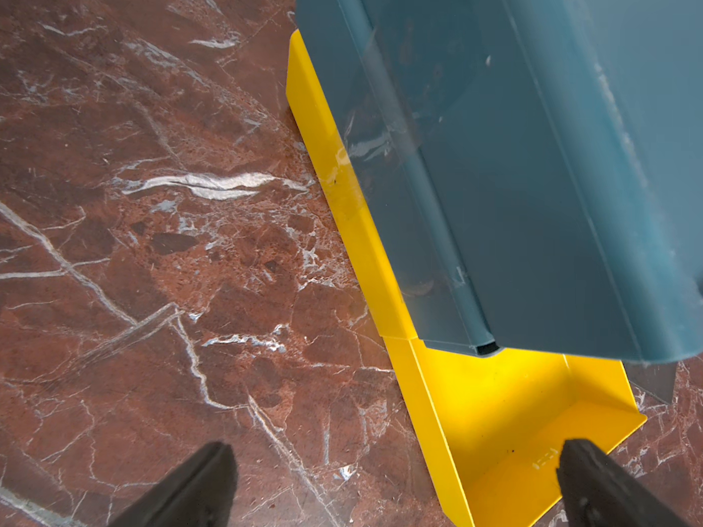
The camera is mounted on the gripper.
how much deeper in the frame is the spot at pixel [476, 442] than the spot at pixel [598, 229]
About 0.212m

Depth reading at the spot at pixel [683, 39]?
About 0.091m

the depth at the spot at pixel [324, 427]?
About 0.265m

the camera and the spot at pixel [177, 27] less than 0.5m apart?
Yes

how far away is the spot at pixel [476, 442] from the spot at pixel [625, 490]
About 0.255m

